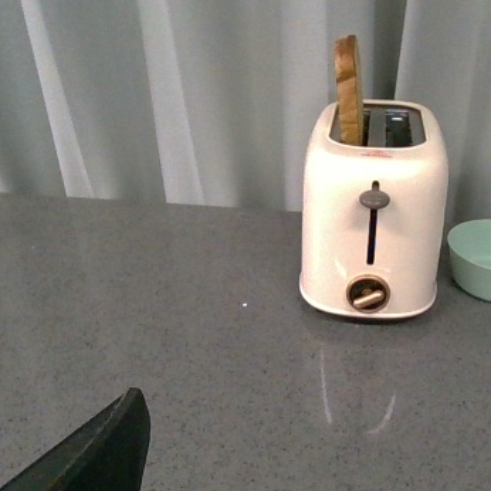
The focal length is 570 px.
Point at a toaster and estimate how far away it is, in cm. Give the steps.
Pixel: (373, 196)
Edges: (303, 204), (443, 213)
Apparent size = √((443 - 303)² + (213 - 204)²) = 140 px
True size ≈ 12.2 cm
Distance = focal length × true size / apparent size = 570 × 12.2 / 140 = 49.7 cm
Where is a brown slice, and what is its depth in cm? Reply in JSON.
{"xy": [345, 44], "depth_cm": 50.5}
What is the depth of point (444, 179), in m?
0.483
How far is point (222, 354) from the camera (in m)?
0.509
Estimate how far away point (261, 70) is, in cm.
69.8
